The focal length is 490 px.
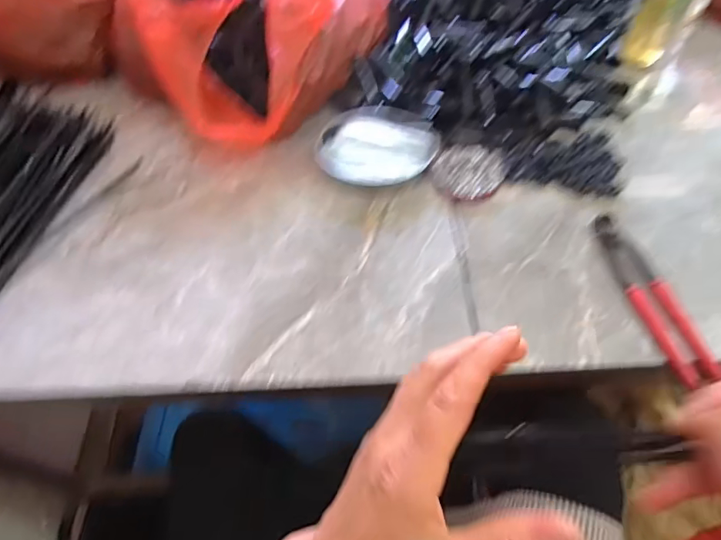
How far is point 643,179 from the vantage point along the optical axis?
0.58 metres

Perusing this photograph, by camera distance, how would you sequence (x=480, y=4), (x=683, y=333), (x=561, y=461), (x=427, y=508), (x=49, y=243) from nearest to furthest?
1. (x=427, y=508)
2. (x=683, y=333)
3. (x=49, y=243)
4. (x=561, y=461)
5. (x=480, y=4)

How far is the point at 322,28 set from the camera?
1.921 feet

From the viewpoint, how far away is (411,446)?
0.21m

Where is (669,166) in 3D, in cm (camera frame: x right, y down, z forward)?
(38.0, -12.7, 59.5)

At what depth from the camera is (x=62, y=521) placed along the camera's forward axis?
2.975 feet

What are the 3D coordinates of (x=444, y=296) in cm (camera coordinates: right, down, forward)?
(8.6, 2.8, 49.9)

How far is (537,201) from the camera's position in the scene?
1.851 feet

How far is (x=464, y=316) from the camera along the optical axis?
0.49 m

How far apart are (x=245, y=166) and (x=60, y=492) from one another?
736 mm

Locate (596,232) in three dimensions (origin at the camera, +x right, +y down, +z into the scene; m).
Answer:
(0.262, -0.042, 0.539)

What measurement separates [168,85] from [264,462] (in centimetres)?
51.9

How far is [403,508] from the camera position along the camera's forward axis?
0.21m

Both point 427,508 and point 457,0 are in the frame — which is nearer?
point 427,508

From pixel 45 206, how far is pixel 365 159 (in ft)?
1.17

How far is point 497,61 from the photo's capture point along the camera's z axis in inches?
25.49

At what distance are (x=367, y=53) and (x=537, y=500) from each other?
559 millimetres

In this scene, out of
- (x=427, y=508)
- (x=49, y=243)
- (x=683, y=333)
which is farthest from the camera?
(x=49, y=243)

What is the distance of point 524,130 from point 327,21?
0.891 ft

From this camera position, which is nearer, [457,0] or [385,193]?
[385,193]

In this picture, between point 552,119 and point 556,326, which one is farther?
point 552,119

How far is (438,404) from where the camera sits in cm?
21.6

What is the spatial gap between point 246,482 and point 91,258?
1.252 ft
